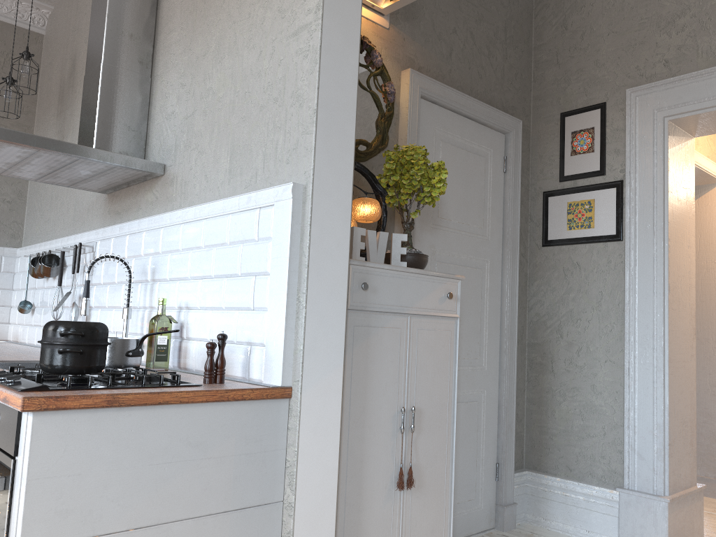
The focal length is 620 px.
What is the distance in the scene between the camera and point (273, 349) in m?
2.01

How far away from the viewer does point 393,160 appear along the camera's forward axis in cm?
260

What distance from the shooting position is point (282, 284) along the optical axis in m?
2.01

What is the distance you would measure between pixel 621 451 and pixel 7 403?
9.13ft

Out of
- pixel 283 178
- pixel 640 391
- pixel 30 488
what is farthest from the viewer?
pixel 640 391

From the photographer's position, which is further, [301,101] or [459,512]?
[459,512]

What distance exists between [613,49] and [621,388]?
6.10ft

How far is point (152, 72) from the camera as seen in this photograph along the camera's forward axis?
3.08 metres

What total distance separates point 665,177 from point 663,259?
43 centimetres

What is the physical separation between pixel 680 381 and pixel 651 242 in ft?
2.38

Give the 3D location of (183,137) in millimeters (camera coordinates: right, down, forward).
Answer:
(-893, -582, 2748)

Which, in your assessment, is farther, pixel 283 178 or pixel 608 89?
pixel 608 89

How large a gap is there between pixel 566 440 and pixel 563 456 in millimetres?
85

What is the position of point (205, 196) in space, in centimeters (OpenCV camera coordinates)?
(-74, -29, 254)

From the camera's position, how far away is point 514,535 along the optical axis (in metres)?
3.28

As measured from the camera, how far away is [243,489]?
186 cm

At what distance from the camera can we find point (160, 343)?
238cm

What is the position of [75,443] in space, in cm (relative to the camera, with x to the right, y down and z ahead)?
(-77, 43, 154)

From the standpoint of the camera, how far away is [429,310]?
2451mm

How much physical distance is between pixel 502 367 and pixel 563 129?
143 cm

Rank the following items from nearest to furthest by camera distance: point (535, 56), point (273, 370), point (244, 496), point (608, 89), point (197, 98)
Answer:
1. point (244, 496)
2. point (273, 370)
3. point (197, 98)
4. point (608, 89)
5. point (535, 56)

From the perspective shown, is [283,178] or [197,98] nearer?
[283,178]

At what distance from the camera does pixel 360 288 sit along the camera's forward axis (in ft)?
7.22
